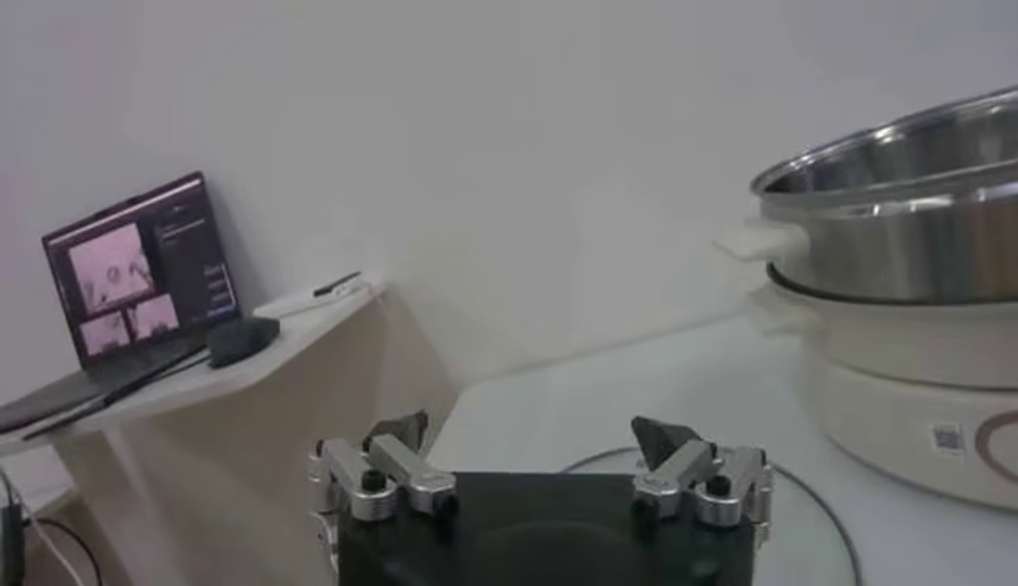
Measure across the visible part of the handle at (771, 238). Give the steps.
True span ≈ 6.5 cm
Opposite edges: (714, 243), (806, 236)
Span in pixels = √((806 − 714)² + (243 − 236)²) = 92 px
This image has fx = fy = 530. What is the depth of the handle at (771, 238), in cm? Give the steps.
Depth = focal length × true span / span in pixels = 530 × 6.5 / 92 = 37.4 cm
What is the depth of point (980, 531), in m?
0.33
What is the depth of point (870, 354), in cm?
35.1
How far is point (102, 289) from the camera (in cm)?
88.8
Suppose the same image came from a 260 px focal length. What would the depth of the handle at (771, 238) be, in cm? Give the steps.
Depth = focal length × true span / span in pixels = 260 × 6.5 / 92 = 18.4 cm
